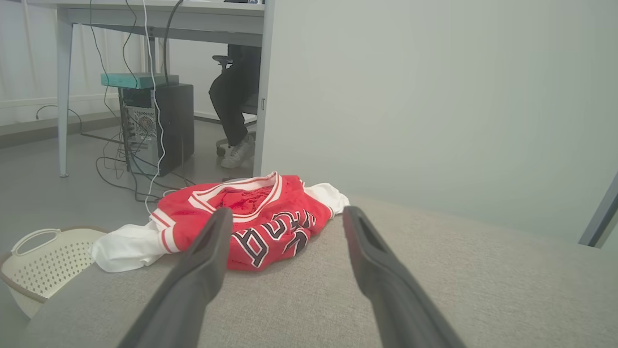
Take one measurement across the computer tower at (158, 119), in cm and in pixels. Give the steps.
Actual span ≈ 45.3 cm
Edges: (156, 89), (162, 175)
Apparent span = sqrt((162 - 156)^2 + (175 - 89)^2) = 86 px
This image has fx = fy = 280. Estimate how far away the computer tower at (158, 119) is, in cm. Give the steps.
Depth = focal length * actual span / apparent span = 280 * 45.3 / 86 = 147.5 cm
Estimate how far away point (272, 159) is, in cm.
93.5
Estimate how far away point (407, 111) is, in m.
0.76
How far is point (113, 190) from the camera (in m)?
1.37
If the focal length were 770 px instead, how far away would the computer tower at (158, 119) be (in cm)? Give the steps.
Depth = focal length * actual span / apparent span = 770 * 45.3 / 86 = 405.6 cm
